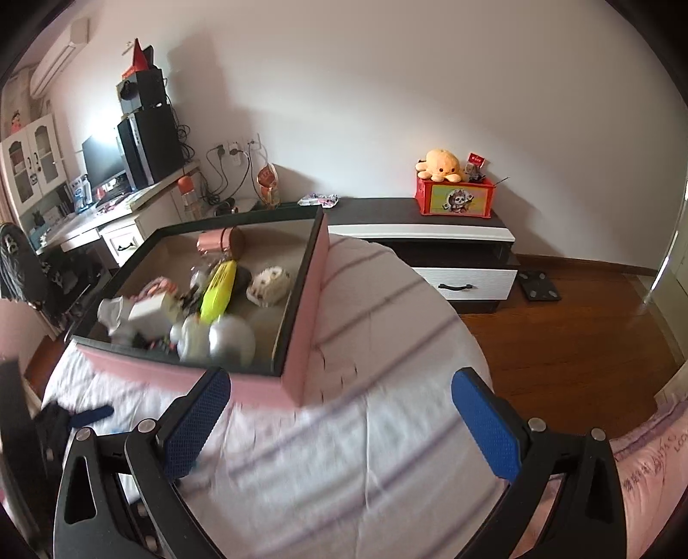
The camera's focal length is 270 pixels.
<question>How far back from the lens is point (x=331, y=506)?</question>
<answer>126 millimetres</answer>
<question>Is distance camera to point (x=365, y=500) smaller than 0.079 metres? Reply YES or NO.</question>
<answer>NO</answer>
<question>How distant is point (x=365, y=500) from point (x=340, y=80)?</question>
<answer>1264 millimetres</answer>
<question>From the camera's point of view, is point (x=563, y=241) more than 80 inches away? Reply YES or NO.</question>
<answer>NO</answer>
